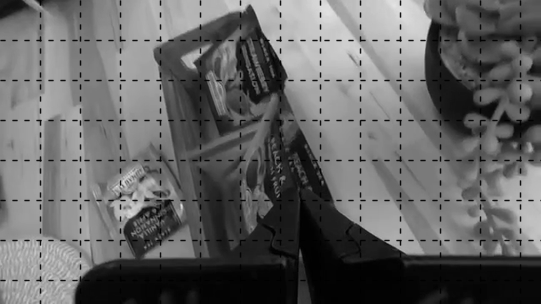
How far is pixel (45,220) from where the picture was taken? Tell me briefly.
About 23.1 cm.
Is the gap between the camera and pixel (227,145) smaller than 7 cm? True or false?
false
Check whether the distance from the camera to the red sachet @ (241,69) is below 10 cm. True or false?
false
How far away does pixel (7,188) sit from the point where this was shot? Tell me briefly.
It's 25.4 cm away.
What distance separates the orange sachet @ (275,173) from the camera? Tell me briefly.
Roughly 15.1 cm.
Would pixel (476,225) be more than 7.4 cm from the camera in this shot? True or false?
true
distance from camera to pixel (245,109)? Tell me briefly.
About 18.2 cm.
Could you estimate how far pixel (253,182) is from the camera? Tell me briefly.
Pixel (253,182) sits about 16.1 cm away.
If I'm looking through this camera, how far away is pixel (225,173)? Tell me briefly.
Estimated at 17.9 cm.
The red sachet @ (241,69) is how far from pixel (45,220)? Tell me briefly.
Straight line: 21.4 cm.
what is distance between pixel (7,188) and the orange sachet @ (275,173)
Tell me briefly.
27.3 cm
